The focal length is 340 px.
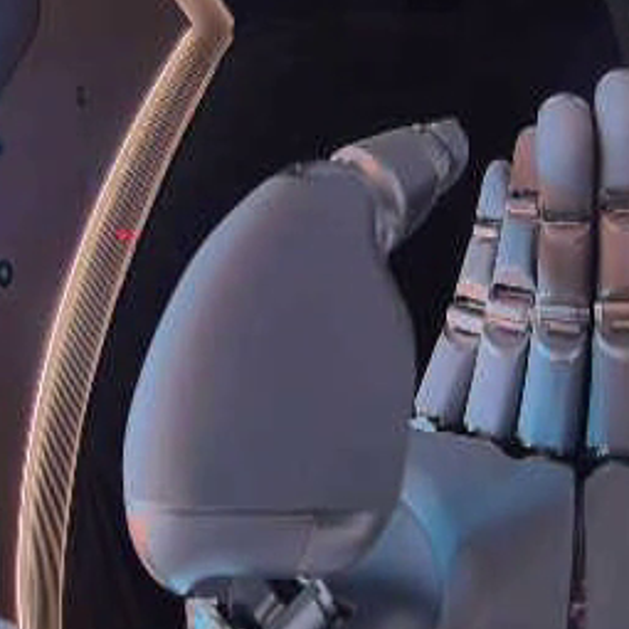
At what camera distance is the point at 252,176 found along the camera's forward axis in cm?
103.4

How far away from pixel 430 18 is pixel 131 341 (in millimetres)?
1377

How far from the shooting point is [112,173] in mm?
1181

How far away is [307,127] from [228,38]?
0.85m

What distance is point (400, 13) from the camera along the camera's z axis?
0.85 metres

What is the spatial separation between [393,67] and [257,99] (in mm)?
541

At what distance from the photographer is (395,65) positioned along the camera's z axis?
0.82 metres

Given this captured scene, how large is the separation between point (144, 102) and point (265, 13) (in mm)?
635

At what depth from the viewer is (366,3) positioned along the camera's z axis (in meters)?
0.95

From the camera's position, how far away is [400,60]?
0.81m

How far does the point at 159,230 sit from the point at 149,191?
15.9cm

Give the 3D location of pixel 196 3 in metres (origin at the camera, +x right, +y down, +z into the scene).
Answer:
(-0.617, -1.083, 1.236)

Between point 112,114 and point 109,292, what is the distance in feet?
1.81

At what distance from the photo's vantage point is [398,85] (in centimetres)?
80.3

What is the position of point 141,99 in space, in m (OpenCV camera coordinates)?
(-0.760, -0.660, 1.206)

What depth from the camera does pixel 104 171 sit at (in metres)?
1.17

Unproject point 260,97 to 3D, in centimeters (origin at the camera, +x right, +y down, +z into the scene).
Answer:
(-22.5, -62.3, 112.6)

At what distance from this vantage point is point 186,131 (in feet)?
4.44

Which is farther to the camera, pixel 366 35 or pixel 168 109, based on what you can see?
pixel 168 109

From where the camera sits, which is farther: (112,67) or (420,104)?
(112,67)
